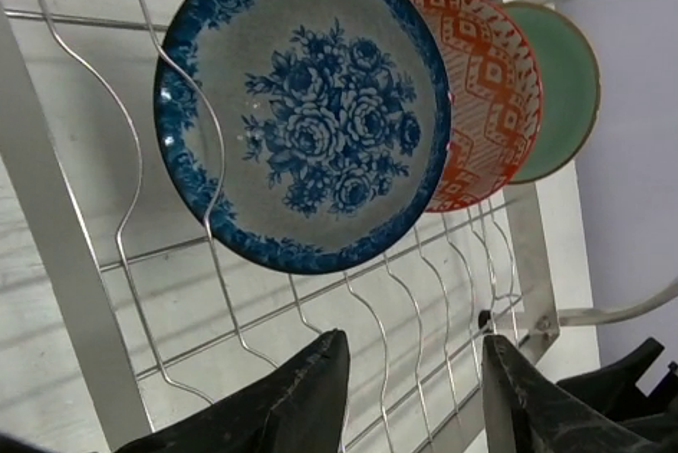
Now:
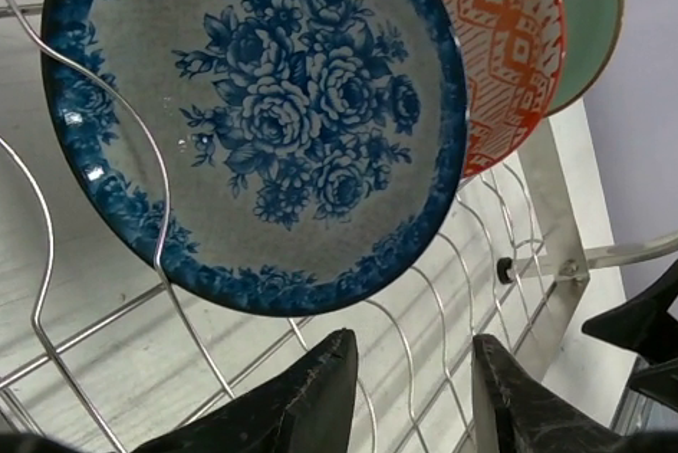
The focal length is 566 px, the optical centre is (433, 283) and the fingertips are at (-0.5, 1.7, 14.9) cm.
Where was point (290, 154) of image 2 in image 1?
[318, 162]
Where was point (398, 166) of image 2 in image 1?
[398, 178]
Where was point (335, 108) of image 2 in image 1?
[357, 132]
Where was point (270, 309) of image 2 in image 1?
[285, 267]
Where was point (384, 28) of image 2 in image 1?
[401, 76]
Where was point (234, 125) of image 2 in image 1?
[279, 135]
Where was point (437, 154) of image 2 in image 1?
[426, 165]
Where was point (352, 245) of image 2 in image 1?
[354, 231]
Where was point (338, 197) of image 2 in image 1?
[349, 198]
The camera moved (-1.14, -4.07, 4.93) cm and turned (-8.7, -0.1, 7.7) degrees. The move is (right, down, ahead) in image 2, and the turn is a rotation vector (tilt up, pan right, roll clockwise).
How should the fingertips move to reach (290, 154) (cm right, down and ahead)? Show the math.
Same point in image 1: (318, 162)
Lens distortion: small
Corrected for the turn = (318, 162) rotated by (8.7, 0.1, -7.7) degrees = (292, 86)
Disparity in y = 86 - 154 = -68 px
Pixels from centre = 86 - 283 = -197 px
Depth = (focal length * move down - pixels from centre * move ahead) / disparity = (566 * (-4.07) - (-197) * 4.93) / (-68) = (-2303.62 - (-971.21)) / (-68) = -1332.41 / (-68) = 19.6 cm
Right of the camera = (x - centre x) * depth / focal length = (290 - 433) * 19.6 / 566 = -5.0 cm
Down from the camera = (y - centre y) * depth / focal length = (154 - 283) * 19.6 / 566 = -4.5 cm
Offset = (right, down, depth) - fingertips = (-5.0, -4.5, 19.6) - (-0.5, 1.7, 14.9) = (-4.5, -6.2, 4.7) cm
Between the fingers? no
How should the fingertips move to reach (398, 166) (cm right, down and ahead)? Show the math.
Same point in image 1: (398, 178)
Lens distortion: small
Corrected for the turn = (398, 178) rotated by (8.7, 0.1, -7.7) degrees = (377, 92)
Disparity in y = 92 - 166 = -74 px
Pixels from centre = 92 - 283 = -191 px
Depth = (focal length * move down - pixels from centre * move ahead) / disparity = (566 * (-4.07) - (-191) * 4.93) / (-74) = (-2303.62 - (-941.63)) / (-74) = -1361.99 / (-74) = 18.4 cm
Right of the camera = (x - centre x) * depth / focal length = (398 - 433) * 18.4 / 566 = -1.1 cm
Down from the camera = (y - centre y) * depth / focal length = (166 - 283) * 18.4 / 566 = -3.8 cm
Offset = (right, down, depth) - fingertips = (-1.1, -3.8, 18.4) - (-0.5, 1.7, 14.9) = (-0.6, -5.5, 3.5) cm
Between the fingers? no
